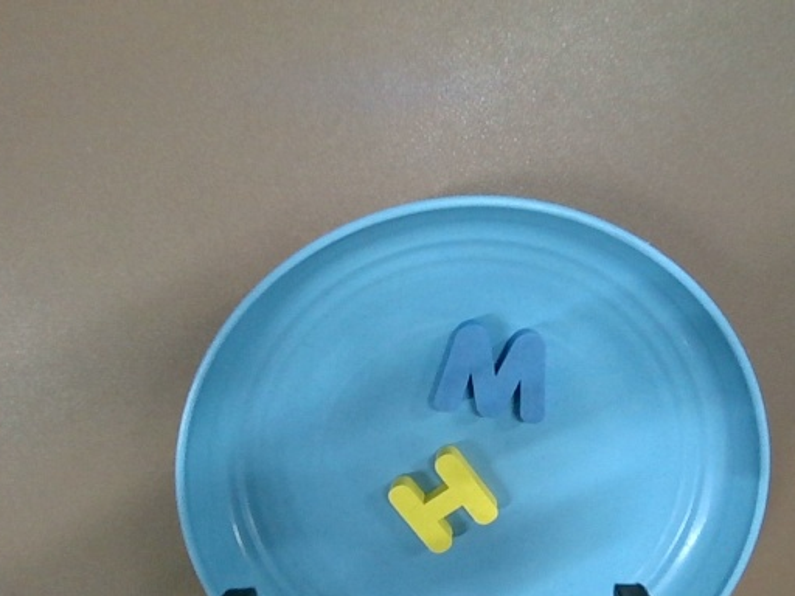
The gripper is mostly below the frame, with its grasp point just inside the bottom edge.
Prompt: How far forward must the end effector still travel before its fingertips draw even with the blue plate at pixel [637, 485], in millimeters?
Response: 63 millimeters

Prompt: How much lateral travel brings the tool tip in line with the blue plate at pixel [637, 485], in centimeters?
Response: right: 7.2 centimeters

